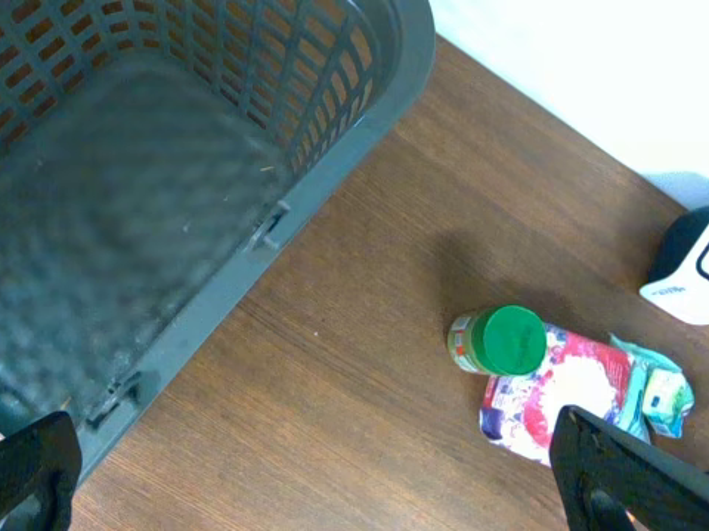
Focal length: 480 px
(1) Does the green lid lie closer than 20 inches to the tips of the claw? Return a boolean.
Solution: true
